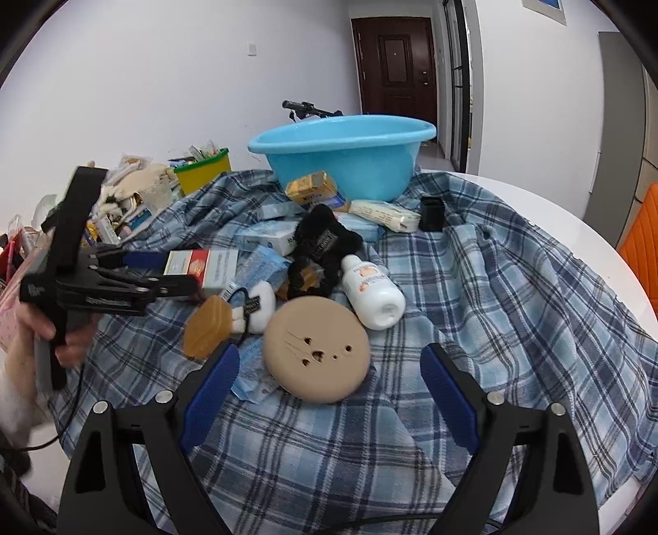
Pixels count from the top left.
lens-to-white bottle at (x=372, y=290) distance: 0.188 m
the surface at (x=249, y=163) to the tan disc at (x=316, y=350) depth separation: 1.033 m
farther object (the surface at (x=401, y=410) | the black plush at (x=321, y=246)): the black plush at (x=321, y=246)
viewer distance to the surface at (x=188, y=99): 0.711 m
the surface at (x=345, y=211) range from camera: 0.318 m
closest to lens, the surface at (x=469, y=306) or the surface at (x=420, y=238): the surface at (x=469, y=306)
